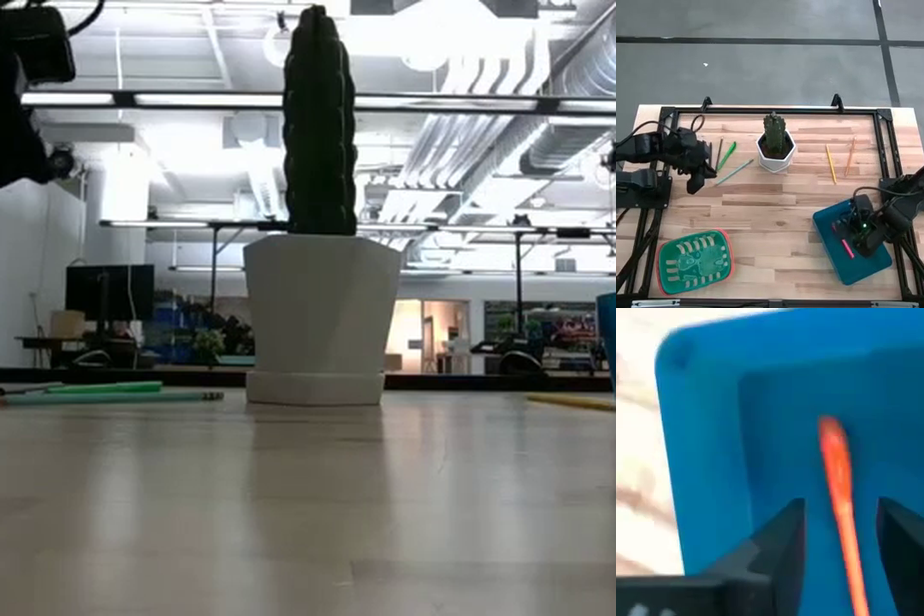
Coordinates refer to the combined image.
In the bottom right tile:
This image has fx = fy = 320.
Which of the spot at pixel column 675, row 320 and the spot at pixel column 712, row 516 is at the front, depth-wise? spot at pixel column 712, row 516
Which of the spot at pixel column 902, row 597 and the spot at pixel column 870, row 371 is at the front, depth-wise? spot at pixel column 902, row 597
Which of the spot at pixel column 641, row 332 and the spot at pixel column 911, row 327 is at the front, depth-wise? spot at pixel column 911, row 327
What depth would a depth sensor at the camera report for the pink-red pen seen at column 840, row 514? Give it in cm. 19.6
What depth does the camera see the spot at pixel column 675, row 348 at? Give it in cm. 17.6
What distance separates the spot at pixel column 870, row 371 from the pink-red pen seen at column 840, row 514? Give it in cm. 9.4
